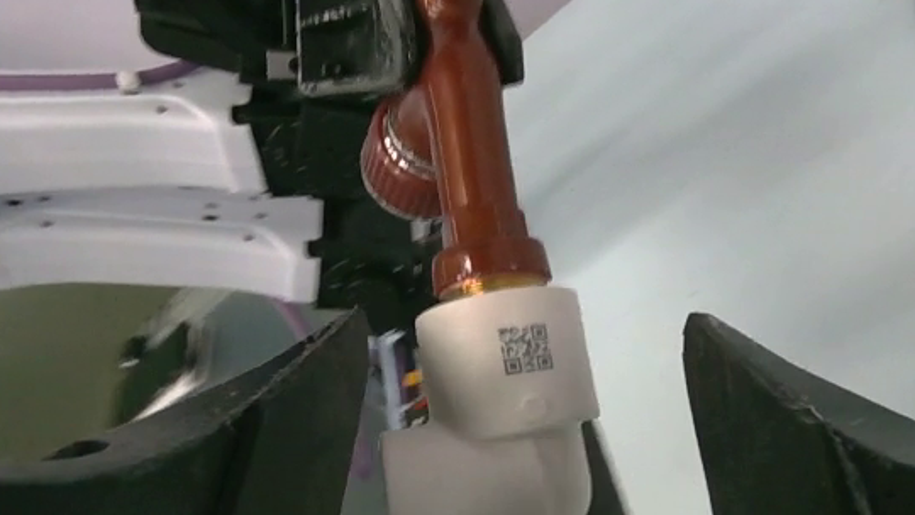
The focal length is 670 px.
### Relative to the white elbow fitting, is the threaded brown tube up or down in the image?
up

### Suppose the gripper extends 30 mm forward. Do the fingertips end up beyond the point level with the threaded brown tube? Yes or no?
no

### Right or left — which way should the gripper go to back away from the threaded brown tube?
right

